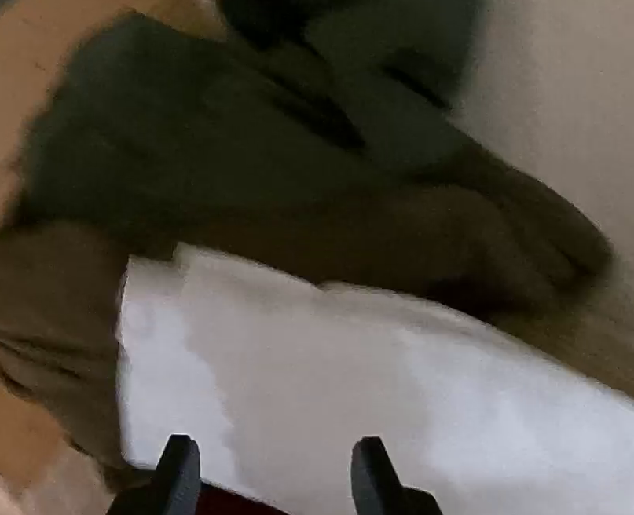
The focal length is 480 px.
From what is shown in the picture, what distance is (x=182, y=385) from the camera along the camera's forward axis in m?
0.191

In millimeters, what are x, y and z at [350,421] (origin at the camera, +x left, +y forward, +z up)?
(-14, 178, -63)

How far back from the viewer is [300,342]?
18.4 centimetres

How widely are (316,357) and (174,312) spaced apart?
2.42 inches

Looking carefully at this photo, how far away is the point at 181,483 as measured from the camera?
3.57 inches

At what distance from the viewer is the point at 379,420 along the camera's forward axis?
176mm

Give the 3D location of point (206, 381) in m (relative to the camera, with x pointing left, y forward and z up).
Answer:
(0.045, 0.190, -0.051)

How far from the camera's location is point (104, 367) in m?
0.197

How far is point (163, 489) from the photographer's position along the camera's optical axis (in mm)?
86

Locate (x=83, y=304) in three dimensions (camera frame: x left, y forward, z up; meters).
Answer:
(0.106, 0.201, -0.019)

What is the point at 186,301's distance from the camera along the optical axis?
193 mm

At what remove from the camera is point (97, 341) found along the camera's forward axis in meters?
0.197

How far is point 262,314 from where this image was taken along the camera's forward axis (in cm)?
18.7
